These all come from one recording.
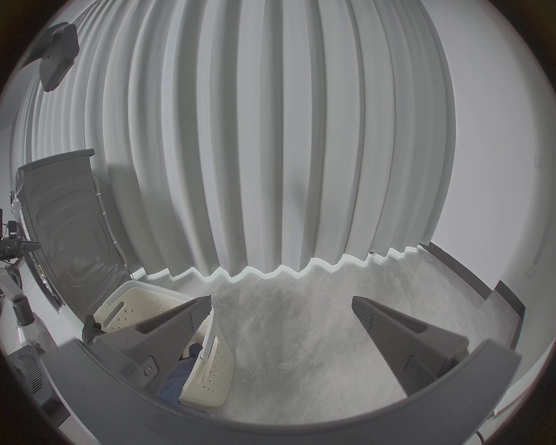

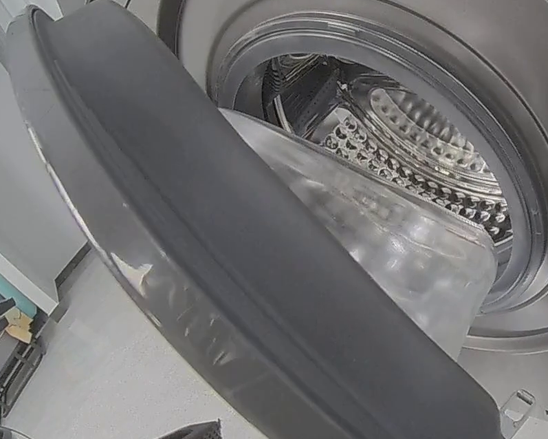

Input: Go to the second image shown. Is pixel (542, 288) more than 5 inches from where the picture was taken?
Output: Yes
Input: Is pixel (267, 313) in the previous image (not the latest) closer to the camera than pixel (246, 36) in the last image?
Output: No
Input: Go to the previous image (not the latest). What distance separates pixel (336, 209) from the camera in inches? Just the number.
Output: 30.7
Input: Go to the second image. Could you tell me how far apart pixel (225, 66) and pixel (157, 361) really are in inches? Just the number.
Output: 48.4
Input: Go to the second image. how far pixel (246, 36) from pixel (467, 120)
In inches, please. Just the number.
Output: 6.2
